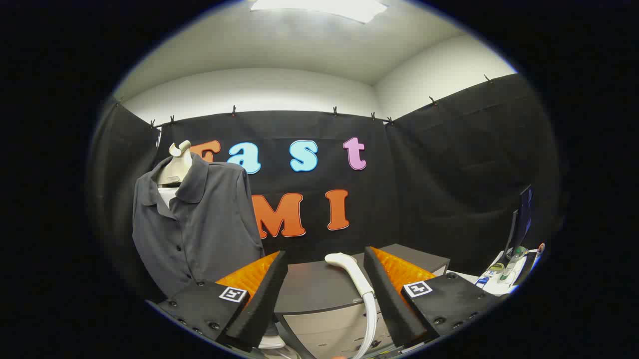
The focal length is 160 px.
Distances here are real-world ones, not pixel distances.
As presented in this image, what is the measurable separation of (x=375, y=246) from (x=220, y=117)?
1777mm

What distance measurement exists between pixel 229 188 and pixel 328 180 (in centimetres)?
85.1

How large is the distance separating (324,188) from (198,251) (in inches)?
37.19

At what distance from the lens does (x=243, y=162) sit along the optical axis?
3.218 feet

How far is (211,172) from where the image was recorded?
0.364m

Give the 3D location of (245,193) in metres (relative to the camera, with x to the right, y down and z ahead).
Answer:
(-0.205, 0.034, 0.386)

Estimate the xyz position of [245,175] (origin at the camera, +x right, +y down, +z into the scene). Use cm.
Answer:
(-22.1, -2.3, 41.6)

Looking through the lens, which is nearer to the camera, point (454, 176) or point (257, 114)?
point (454, 176)

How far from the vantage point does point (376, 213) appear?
4.134ft

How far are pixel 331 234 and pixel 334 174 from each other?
509 mm

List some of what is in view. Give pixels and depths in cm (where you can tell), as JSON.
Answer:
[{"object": "cluttered white table", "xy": [491, 282]}, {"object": "dark-topped cabinet", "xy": [319, 286], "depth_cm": 38.5}, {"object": "ceiling light panel", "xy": [319, 8]}]

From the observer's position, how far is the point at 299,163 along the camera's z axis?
3.653 ft

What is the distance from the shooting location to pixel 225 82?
1.238 metres

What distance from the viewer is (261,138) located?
105.4cm

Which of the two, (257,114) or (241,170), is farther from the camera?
(257,114)

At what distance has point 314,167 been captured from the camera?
115.1 cm

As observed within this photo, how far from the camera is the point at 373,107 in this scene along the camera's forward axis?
1872 millimetres

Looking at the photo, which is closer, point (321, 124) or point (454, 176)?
point (454, 176)
